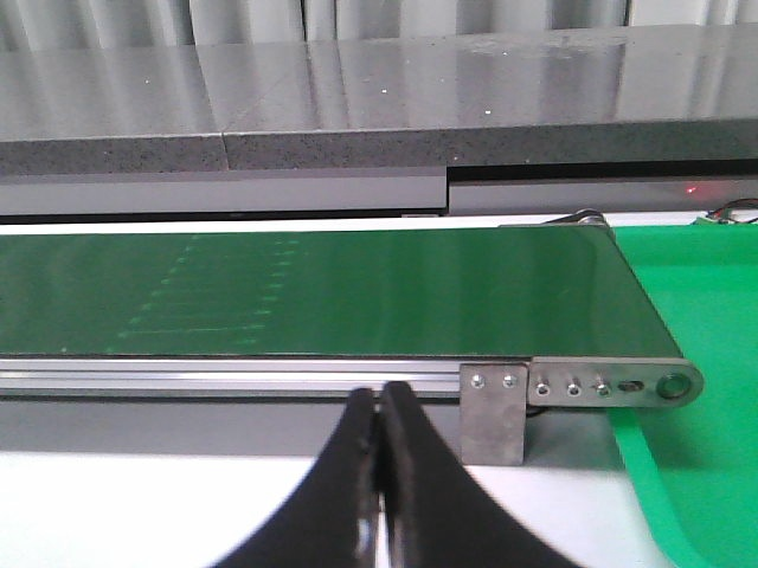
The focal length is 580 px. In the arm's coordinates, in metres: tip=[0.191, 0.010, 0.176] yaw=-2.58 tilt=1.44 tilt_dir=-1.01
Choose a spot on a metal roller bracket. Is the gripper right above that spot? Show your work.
Metal roller bracket: at (580, 386)
Spot straight below the gripper: below the picture
Error right in the picture ≈ 0.093 m
Error up in the picture ≈ 0.139 m
Picture right, in the arm's axes = (cos(yaw), sin(yaw)) = (cos(-2.58), sin(-2.58)) = (-0.846, -0.533)
Picture up, in the arm's axes = (-sin(yaw), cos(yaw)) = (0.533, -0.846)
Move = error right × picture right + error up × picture up = 0.093 × (-0.846, -0.533) + 0.139 × (0.533, -0.846) = (-0.005, -0.167) m
Goal = tip + move = (0.191, 0.010) + (-0.005, -0.167) = (0.186, -0.157) m
Length of the move = √((-0.005)² + (-0.167)²) = 0.167 m
Lined up (within 0.02 m)? 0.167 ≥ 0.02, so no
